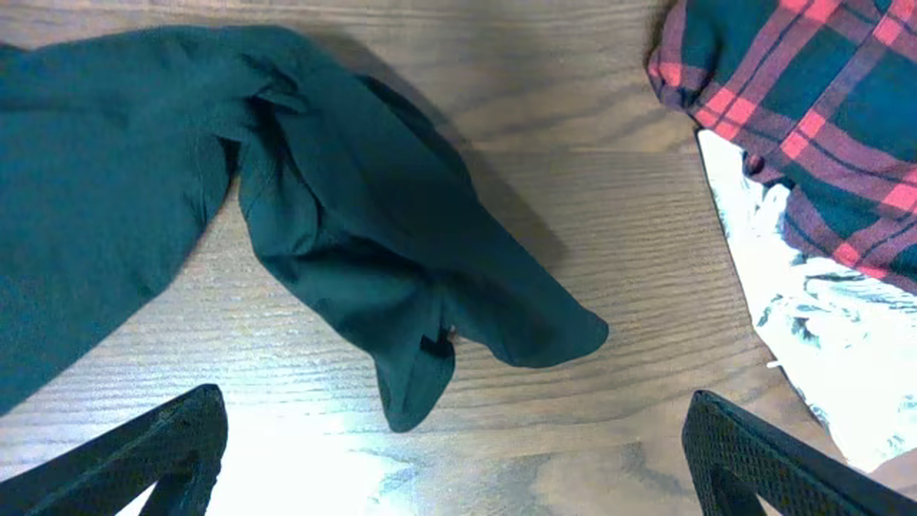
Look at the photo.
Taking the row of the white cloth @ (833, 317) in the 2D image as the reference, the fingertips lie below it.
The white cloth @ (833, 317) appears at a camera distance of 26 centimetres.
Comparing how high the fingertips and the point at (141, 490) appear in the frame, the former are higher.
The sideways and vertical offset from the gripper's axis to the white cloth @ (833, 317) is 21 centimetres right and 7 centimetres down.
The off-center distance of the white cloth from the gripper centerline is 21 centimetres right.
